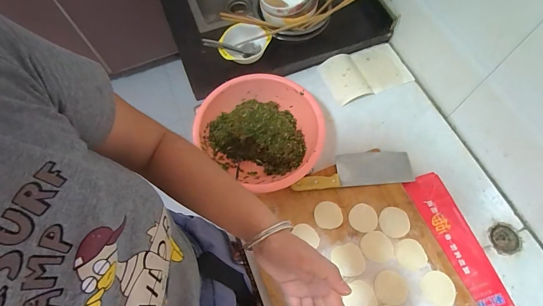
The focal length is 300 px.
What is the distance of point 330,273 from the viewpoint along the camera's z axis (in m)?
0.295

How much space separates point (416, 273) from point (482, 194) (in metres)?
0.264

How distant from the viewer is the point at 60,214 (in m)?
0.223

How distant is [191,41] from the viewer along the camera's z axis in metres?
0.808

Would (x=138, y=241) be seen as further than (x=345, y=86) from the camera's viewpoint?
No

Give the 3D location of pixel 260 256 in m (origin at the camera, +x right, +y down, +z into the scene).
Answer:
(-0.013, 0.120, 0.346)

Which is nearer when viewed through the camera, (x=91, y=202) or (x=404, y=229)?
(x=91, y=202)

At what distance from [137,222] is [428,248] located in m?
0.595

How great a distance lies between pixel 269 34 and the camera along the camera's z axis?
76.8cm

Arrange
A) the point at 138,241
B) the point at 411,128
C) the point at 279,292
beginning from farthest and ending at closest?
the point at 411,128 → the point at 279,292 → the point at 138,241

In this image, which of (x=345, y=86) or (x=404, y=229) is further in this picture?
(x=345, y=86)

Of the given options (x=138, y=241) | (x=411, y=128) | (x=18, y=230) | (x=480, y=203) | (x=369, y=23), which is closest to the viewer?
(x=18, y=230)

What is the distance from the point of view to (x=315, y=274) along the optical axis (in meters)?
0.304

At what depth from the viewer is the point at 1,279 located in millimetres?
186

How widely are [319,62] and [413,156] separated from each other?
0.356 m

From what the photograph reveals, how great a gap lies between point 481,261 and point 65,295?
2.450ft

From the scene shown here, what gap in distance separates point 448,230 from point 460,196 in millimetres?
88

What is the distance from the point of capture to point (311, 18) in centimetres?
77.5

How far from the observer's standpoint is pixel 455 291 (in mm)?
596

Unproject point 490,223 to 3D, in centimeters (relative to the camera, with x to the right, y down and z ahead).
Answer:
(49.4, 15.9, 67.4)

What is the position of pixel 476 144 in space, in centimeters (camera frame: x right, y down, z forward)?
(48.9, -2.0, 71.4)

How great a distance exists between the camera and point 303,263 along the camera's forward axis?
0.299 m

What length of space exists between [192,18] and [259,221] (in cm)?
74.4
